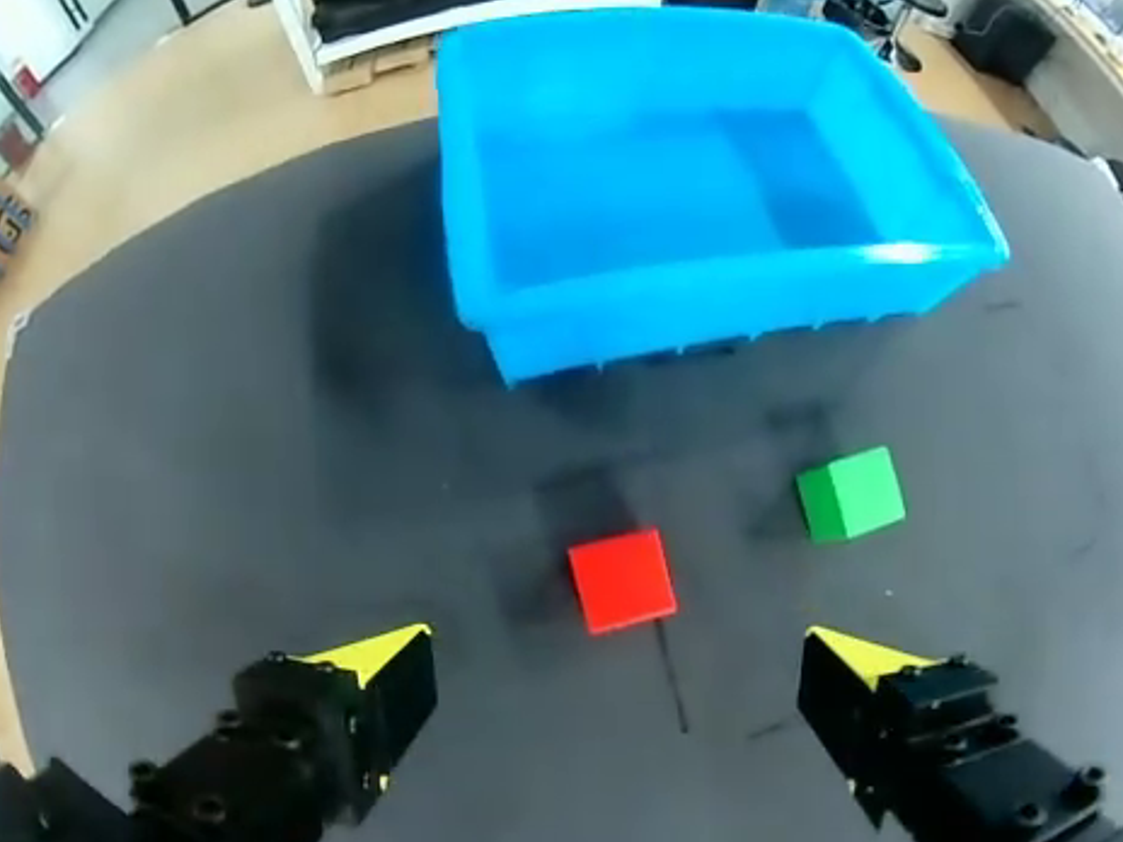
In standard image pixel coordinates, would the check x(the green cube at (x=853, y=492)) > x(the red cube at (x=618, y=579)) pass?
Answer: yes
If a tape measure were stretched from the green cube at (x=853, y=492) to the red cube at (x=618, y=579), which way would it unroll in the image, right or left?
Answer: left
